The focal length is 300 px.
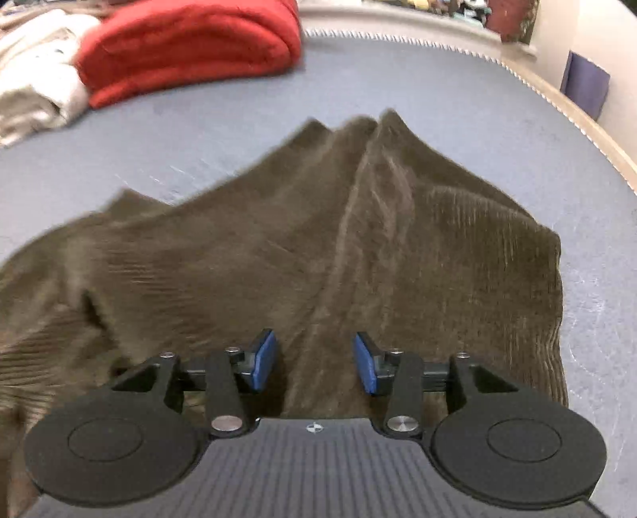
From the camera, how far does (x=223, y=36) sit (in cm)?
47.4

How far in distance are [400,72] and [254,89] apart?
0.378 m

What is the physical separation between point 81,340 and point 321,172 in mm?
270

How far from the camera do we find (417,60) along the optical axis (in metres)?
0.720

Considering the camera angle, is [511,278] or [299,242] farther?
[299,242]

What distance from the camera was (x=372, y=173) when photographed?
23.5 centimetres

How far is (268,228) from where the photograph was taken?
0.846ft

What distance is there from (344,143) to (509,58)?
1.257m

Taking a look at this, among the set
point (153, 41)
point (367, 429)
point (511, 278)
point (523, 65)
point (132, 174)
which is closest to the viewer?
point (367, 429)

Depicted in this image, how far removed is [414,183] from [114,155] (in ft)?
1.600

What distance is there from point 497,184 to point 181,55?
0.691 m

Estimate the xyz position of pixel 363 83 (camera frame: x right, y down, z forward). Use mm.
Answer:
(101, -397, 554)

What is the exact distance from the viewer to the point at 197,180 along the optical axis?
0.348 metres

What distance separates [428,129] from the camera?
1.413 feet

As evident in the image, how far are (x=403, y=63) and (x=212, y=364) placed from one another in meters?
0.902

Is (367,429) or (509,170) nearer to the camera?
(367,429)

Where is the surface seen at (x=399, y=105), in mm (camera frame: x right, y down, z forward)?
(155, -303, 486)

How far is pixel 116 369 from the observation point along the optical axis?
0.154 meters

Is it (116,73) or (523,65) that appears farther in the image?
(523,65)

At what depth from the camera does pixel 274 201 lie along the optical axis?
0.286 meters

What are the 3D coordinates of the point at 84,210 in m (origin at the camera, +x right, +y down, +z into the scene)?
(-0.331, -0.080, 0.325)

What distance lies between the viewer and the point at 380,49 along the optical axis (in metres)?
0.784

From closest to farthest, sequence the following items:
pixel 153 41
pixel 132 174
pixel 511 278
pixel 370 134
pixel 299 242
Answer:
pixel 511 278 < pixel 299 242 < pixel 370 134 < pixel 132 174 < pixel 153 41
